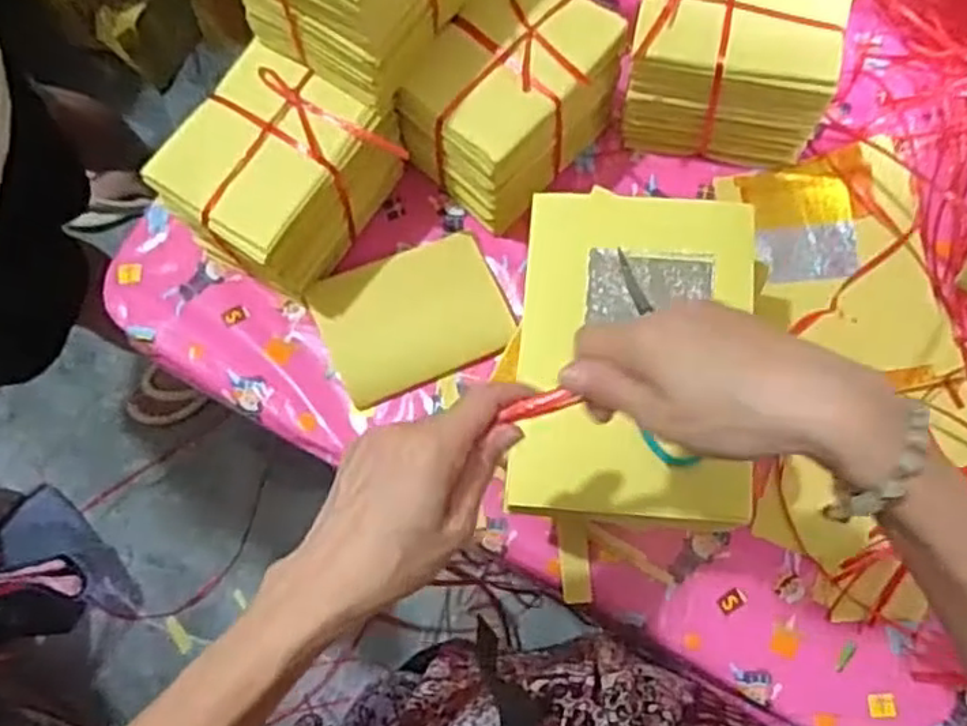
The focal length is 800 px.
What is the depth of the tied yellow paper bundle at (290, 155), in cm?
65.8
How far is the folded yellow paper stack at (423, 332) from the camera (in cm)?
70.8
